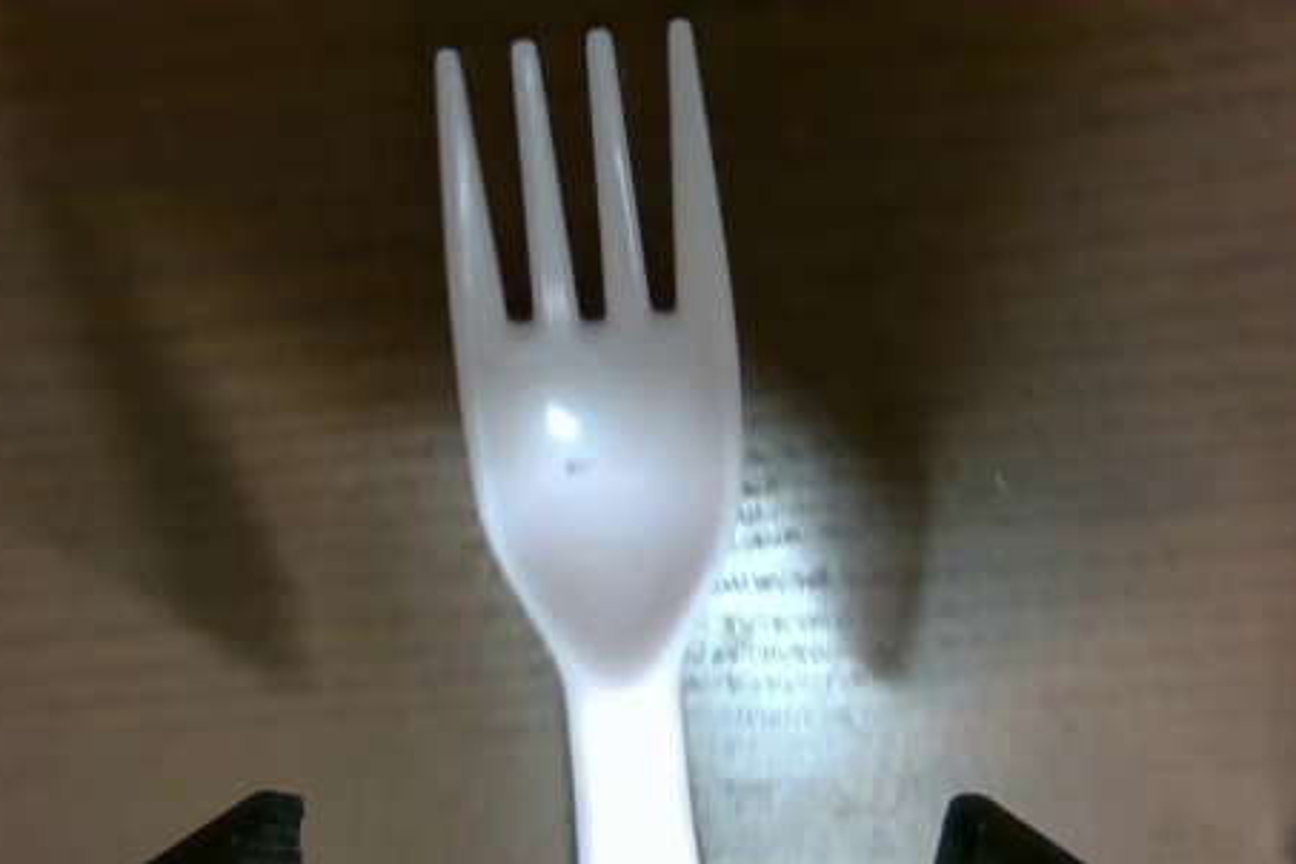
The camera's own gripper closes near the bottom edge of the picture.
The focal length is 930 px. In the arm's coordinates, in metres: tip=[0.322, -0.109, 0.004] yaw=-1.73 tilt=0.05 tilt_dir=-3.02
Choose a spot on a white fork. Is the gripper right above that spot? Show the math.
White fork: pixel (593, 399)
Going straight down, the gripper lands at: (593, 758)
Error right in the picture: about -0.001 m
Error up in the picture: about 0.045 m
Picture right, in the arm's axes = (cos(yaw), sin(yaw)) = (cos(-1.73), sin(-1.73)) = (-0.159, -0.987)
Picture up, in the arm's axes = (-sin(yaw), cos(yaw)) = (0.987, -0.159)
Move = error right * picture right + error up * picture up = -0.001 * (-0.159, -0.987) + 0.045 * (0.987, -0.159) = (0.045, -0.006) m
Goal = tip + move = (0.322, -0.109) + (0.045, -0.006) = (0.367, -0.115) m
Length of the move = sqrt(0.045^2 + (-0.006)^2) = 0.045 m
Lined up (within 0.02 m)? 0.045 >= 0.02, so no
